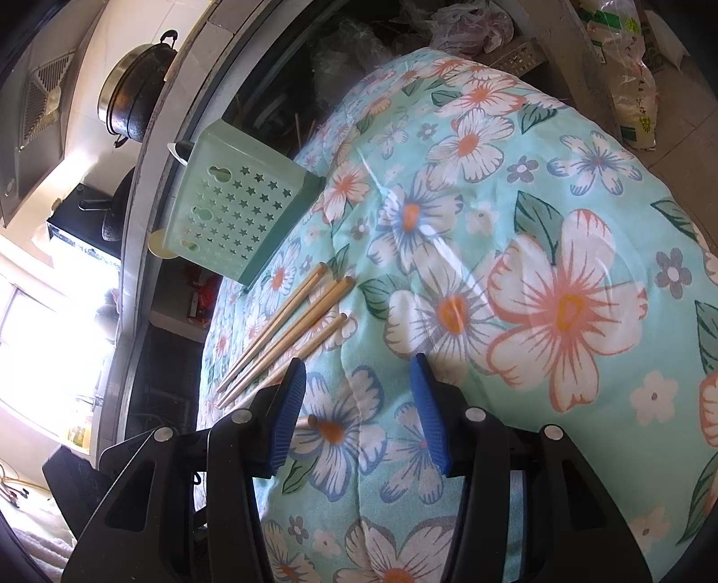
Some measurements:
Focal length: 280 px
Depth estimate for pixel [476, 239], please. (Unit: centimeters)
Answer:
11.5 centimeters.
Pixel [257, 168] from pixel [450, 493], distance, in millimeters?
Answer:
283 millimeters.
